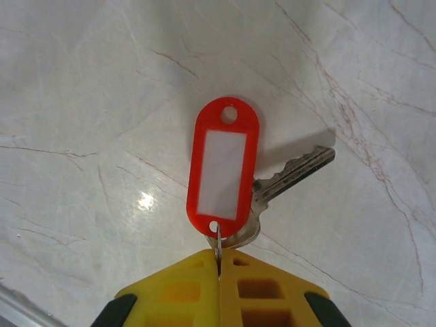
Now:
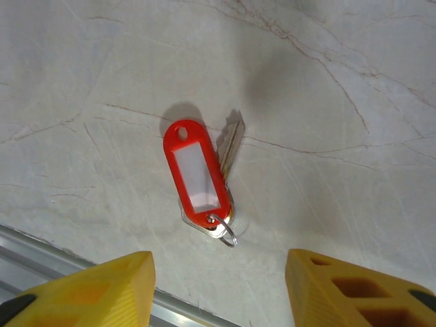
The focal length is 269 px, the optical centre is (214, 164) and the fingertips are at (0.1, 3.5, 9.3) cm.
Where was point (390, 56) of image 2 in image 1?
out of view
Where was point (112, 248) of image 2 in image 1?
[86, 309]
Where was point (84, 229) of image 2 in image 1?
[55, 279]
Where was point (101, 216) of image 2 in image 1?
[84, 272]
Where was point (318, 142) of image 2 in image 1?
[370, 286]
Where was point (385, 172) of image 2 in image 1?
out of view
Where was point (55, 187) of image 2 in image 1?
[28, 221]
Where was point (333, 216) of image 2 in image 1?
out of view
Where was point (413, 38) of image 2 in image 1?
out of view
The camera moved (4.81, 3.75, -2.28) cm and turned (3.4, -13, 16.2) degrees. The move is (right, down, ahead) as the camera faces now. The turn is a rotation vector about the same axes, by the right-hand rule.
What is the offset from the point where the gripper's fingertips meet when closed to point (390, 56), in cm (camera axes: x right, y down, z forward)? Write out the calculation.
Same point in image 1: out of view, so can't triangulate
Estimated depth ≈ 8.7 cm
Right of the camera = (x - centre x) × depth / focal length = (390 - 214) × 8.7 / 269 = 5.7 cm
Down from the camera = (y - centre y) × depth / focal length = (56 - 164) × 8.7 / 269 = -3.5 cm
Offset = (right, down, depth) - fingertips = (5.7, -3.5, 8.7) - (0.1, 3.5, 9.3) = (5.6, -7.0, -0.6) cm
Between the fingers? no
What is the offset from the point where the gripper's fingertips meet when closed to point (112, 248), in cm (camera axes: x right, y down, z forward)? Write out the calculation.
Same point in image 1: (86, 309)
Lens distortion: small
With the camera's turn undone = (86, 309) rotated by (-3.4, 13, -16.2) degrees = (196, 342)
Shift in y = 342 - 248 = 94 px
Pixels from centre = 342 - 164 = 178 px
Depth = (focal length × move down - pixels from centre × move ahead) / shift = (269 × 3.75 - 178 × (-2.28)) / 94 = (1008.75 - (-405.84)) / 94 = 1414.59 / 94 = 15.0 cm
Right of the camera = (x - centre x) × depth / focal length = (112 - 214) × 15.0 / 269 = -5.7 cm
Down from the camera = (y - centre y) × depth / focal length = (248 - 164) × 15.0 / 269 = 4.7 cm
Offset = (right, down, depth) - fingertips = (-5.7, 4.7, 15.0) - (0.1, 3.5, 9.3) = (-5.8, 1.2, 5.7) cm
Between the fingers? no
